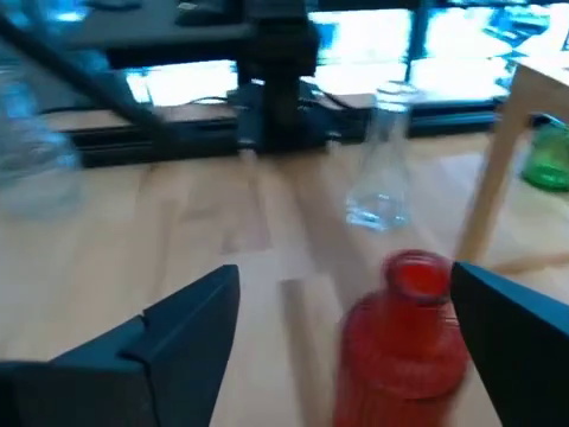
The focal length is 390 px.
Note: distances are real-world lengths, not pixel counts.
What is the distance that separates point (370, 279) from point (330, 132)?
0.754 ft

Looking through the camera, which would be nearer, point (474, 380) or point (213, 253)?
point (474, 380)

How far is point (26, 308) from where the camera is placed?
303 millimetres

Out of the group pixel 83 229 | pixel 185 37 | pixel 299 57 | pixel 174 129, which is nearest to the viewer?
pixel 83 229

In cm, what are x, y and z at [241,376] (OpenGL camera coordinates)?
(-2.7, -10.5, -24.9)

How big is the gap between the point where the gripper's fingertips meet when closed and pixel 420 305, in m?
0.045

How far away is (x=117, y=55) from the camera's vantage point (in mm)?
737

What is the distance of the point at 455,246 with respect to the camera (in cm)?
33.7

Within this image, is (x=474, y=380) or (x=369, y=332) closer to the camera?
(x=369, y=332)

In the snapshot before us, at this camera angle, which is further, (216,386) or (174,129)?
(174,129)

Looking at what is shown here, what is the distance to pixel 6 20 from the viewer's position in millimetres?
381

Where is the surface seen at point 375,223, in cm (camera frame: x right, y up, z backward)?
(8.7, -1.0, -36.3)

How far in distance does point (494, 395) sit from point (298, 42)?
400 millimetres

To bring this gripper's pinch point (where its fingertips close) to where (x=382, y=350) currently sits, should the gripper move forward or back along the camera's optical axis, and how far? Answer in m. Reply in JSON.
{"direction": "forward", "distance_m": 0.047}

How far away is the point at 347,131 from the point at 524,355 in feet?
1.452

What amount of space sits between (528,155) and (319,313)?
0.320 meters

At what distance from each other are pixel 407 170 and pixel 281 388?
30.1 cm

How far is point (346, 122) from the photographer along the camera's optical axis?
0.502 meters

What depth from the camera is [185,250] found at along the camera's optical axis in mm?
350

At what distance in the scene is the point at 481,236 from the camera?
0.933 feet

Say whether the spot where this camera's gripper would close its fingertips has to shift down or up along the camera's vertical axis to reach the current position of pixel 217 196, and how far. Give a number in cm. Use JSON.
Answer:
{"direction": "up", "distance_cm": 3.7}

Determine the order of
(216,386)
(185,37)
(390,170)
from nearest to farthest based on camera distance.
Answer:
(216,386)
(390,170)
(185,37)

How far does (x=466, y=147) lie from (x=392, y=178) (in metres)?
0.204

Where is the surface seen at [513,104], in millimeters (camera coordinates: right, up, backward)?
(142, 67, -227)

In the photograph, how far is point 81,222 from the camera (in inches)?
15.31

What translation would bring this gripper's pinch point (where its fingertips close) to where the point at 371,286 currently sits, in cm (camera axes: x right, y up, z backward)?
(5.2, -4.0, -19.7)

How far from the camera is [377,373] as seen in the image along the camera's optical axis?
15.4cm
